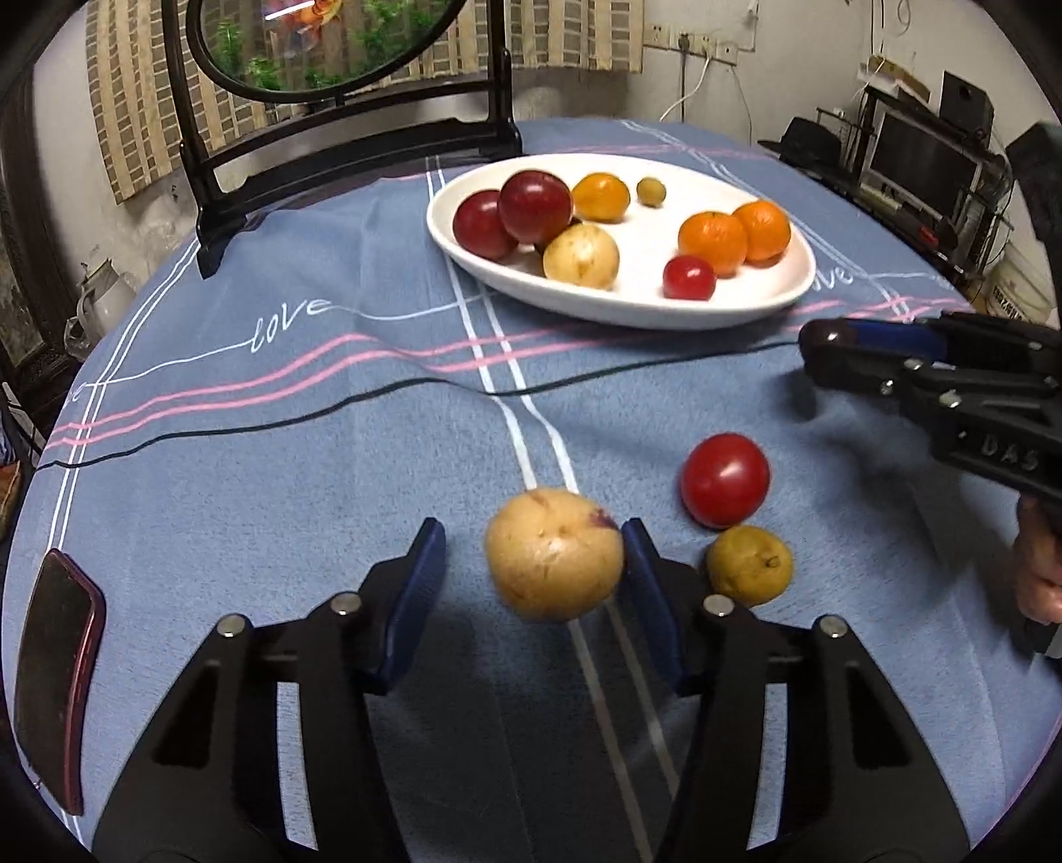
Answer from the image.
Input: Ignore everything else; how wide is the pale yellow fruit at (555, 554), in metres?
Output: About 0.036 metres across.
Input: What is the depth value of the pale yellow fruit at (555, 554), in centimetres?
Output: I'd estimate 10.1 centimetres.
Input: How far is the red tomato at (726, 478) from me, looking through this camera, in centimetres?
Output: Close to 11.7 centimetres.
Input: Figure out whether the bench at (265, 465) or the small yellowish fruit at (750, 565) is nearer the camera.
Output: The small yellowish fruit is closer.
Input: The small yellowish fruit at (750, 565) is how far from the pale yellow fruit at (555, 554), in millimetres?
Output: Best guess: 57 millimetres.
